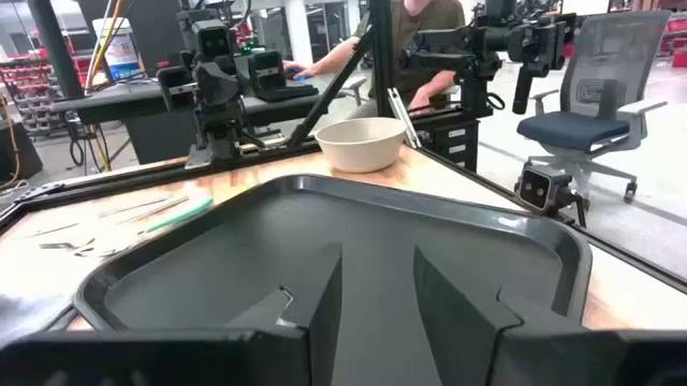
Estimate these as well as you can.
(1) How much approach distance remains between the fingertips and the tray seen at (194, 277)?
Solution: 0.237 metres
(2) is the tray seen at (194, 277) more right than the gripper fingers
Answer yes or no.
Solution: No
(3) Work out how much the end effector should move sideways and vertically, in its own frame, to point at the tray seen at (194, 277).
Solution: 0.181 metres left, 0.162 metres down
